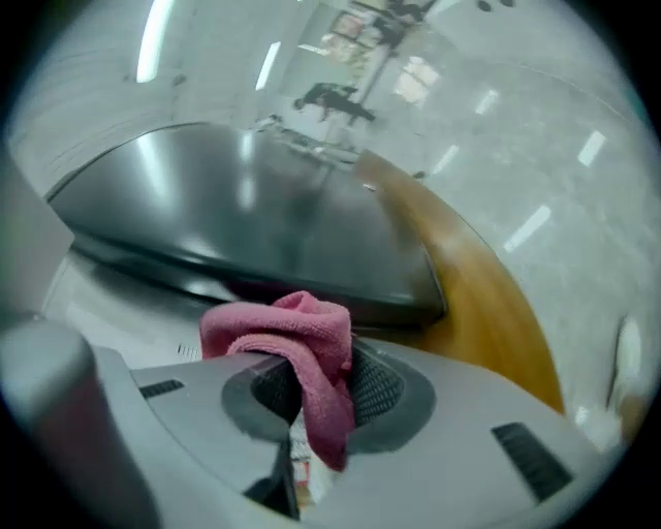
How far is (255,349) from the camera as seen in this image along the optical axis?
7.6 centimetres

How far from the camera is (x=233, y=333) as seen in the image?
85mm

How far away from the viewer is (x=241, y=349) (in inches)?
2.99

